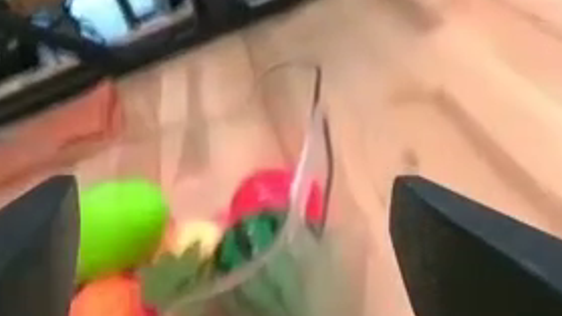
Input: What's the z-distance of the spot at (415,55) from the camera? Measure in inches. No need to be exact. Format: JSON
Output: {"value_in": 21}
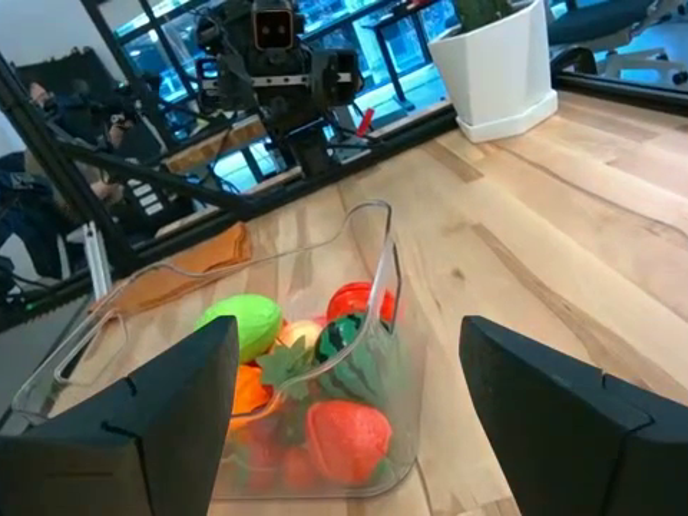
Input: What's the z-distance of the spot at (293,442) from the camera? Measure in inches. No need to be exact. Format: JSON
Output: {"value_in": 11}
